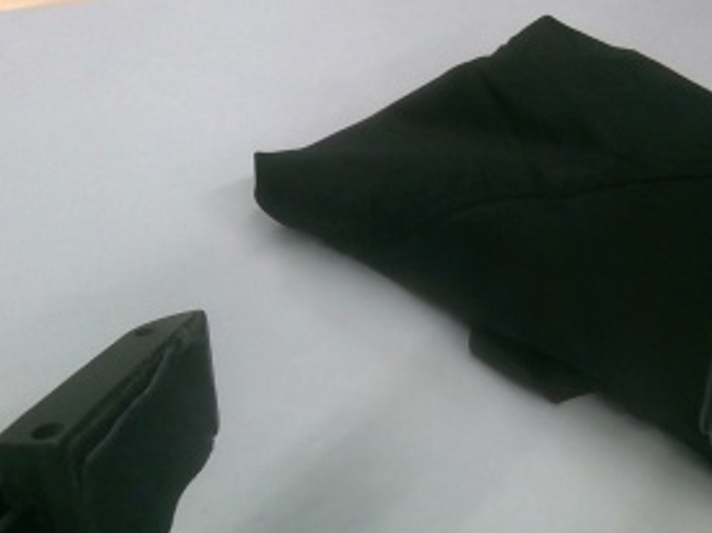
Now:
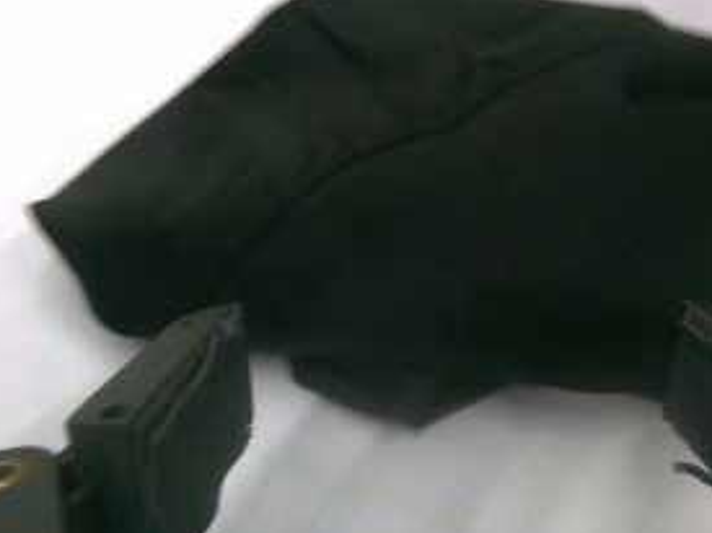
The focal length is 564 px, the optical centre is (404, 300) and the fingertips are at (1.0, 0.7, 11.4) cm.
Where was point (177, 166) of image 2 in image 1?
[359, 162]
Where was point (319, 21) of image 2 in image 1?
[493, 84]
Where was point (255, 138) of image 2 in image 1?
[422, 158]
